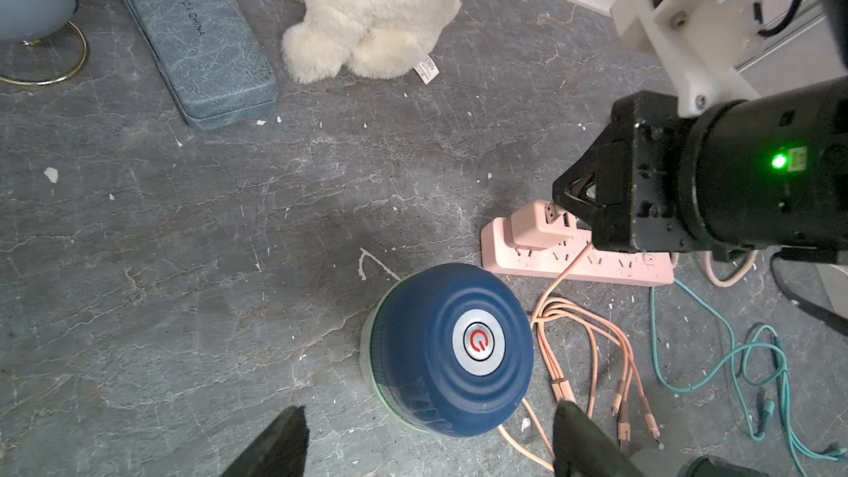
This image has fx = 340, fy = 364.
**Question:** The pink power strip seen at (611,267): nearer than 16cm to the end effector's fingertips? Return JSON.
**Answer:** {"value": false}

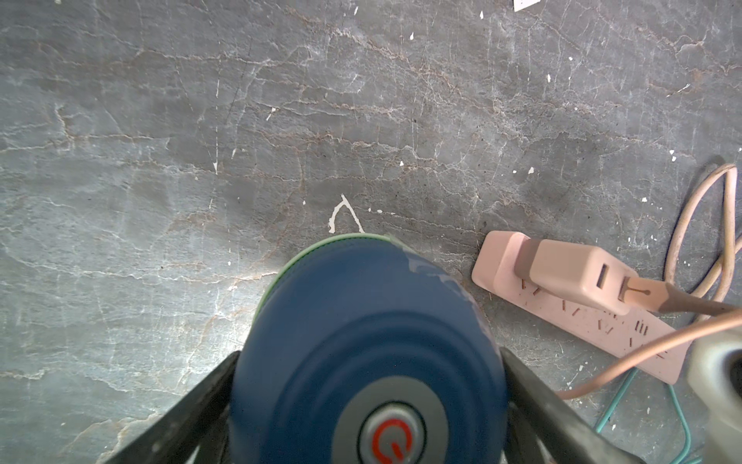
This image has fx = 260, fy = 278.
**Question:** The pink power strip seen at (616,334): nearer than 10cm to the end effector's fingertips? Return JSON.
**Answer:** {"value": false}

